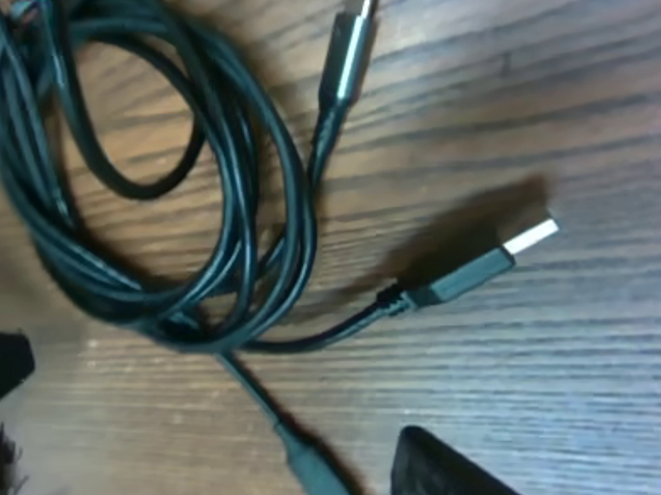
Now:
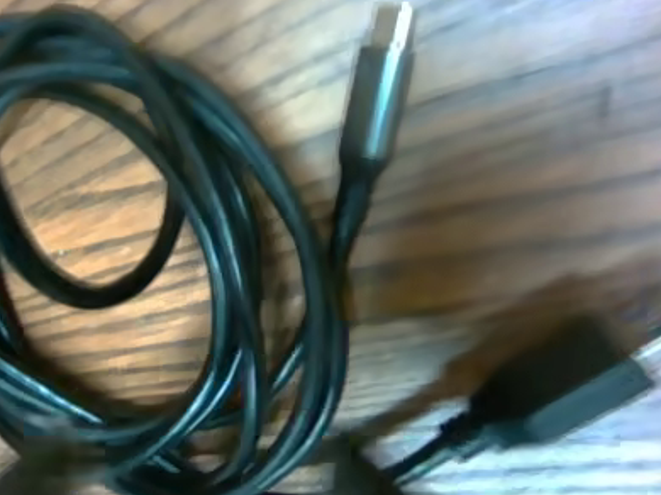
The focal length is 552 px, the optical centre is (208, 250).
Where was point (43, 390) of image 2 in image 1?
[98, 265]
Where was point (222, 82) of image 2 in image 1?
[237, 34]
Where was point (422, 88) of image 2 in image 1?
[381, 46]
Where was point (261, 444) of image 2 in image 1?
[254, 306]
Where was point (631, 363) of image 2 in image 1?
[502, 248]
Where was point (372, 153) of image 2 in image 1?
[341, 94]
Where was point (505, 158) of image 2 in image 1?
[438, 101]
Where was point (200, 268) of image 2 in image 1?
[216, 177]
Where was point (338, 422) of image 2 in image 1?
[312, 292]
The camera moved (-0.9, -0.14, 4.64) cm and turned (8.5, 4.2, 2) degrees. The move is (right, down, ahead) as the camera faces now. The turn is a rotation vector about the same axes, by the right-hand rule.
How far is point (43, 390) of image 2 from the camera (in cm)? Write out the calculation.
In image 1: (98, 265)
Lens distortion: small
Without the rotation = (98, 265) rotated by (-8.5, -4.2, -2) degrees = (55, 354)
Parallax in y = 354 - 390 = -36 px
Pixels from centre = 354 - 250 = 104 px
Depth = (focal length * move down - pixels from centre * move ahead) / parallax = (552 * (-0.14) - 104 * 4.64) / (-36) = (-77.28 - 482.56) / (-36) = -559.84 / (-36) = 15.6 cm
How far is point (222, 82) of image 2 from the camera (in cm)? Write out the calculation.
In image 1: (237, 34)
Lens distortion: small
Without the rotation = (237, 34) rotated by (-8.5, -4.2, -2) degrees = (190, 124)
Parallax in y = 124 - 82 = 42 px
Pixels from centre = 124 - 250 = -126 px
Depth = (focal length * move down - pixels from centre * move ahead) / parallax = (552 * (-0.14) - (-126) * 4.64) / 42 = (-77.28 - (-584.64)) / 42 = 507.36 / 42 = 12.1 cm
